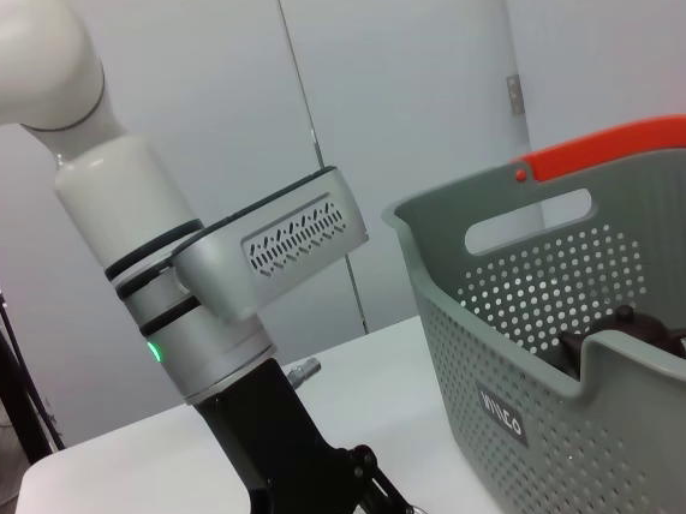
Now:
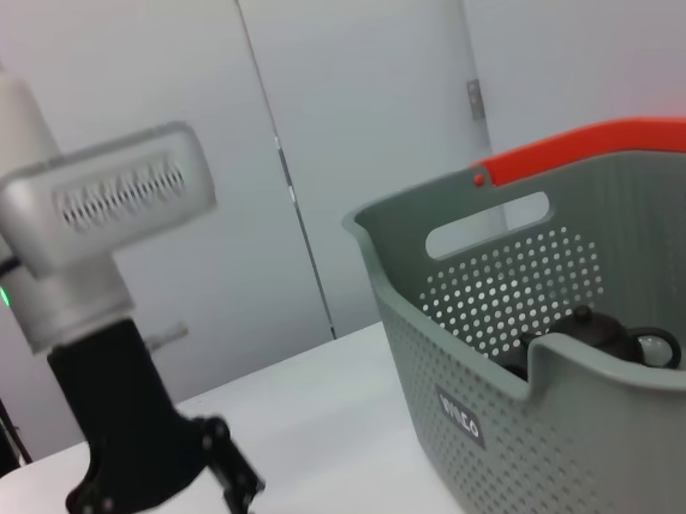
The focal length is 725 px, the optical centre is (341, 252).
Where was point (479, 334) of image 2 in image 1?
[517, 332]
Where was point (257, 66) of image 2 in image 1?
[296, 59]
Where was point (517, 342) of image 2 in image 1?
[555, 341]
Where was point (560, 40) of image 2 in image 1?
[606, 34]
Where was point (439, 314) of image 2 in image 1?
[476, 310]
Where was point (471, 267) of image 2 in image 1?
[510, 263]
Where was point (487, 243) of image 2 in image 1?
[527, 239]
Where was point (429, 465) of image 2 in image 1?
[465, 462]
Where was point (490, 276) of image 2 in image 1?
[530, 274]
